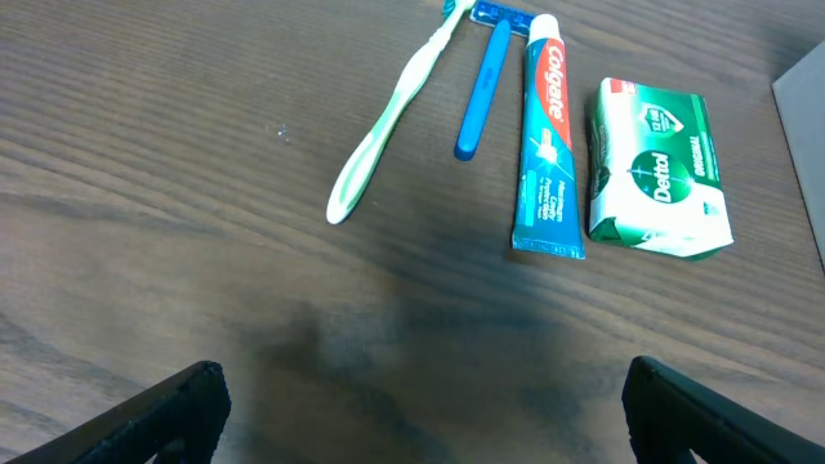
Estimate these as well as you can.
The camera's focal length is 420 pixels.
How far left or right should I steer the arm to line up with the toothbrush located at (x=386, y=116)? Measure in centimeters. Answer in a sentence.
The lateral shift required before the jaws line up with the toothbrush located at (x=386, y=116) is 1.4cm to the left.

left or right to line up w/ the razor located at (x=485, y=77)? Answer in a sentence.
Relative to the gripper, the razor located at (x=485, y=77) is on the right.

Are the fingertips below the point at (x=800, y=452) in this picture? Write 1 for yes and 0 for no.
0.

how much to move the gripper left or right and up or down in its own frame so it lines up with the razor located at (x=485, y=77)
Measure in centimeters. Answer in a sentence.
The alignment correction needed for the razor located at (x=485, y=77) in the gripper frame is 3.8cm to the right and 4.8cm up.

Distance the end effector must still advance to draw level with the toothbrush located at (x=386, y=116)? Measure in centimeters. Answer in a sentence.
Along the gripper's pointing direction, the toothbrush located at (x=386, y=116) lies ahead of the fingertips by 14.2cm.

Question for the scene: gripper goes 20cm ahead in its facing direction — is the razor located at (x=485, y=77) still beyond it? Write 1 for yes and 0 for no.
0

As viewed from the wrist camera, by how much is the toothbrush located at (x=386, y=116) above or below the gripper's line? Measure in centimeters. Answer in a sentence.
The vertical component of the toothbrush located at (x=386, y=116)'s offset from the gripper axis, in the wrist image, is 3.2cm up.

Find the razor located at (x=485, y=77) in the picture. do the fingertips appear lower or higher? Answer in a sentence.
The fingertips are lower in the picture.

